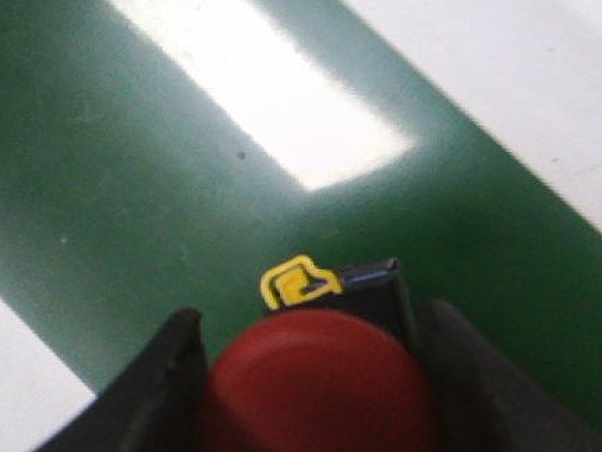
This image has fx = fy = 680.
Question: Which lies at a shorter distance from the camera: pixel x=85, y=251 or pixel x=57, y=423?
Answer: That's pixel x=85, y=251.

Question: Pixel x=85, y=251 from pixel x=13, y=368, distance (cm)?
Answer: Roughly 10.9cm in a straight line.

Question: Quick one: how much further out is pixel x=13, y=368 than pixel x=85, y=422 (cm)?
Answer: by 22.6cm

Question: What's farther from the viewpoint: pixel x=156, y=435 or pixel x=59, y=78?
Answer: Pixel x=59, y=78 is further away.

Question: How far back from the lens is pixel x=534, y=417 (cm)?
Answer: The camera is 8.0cm from pixel x=534, y=417.

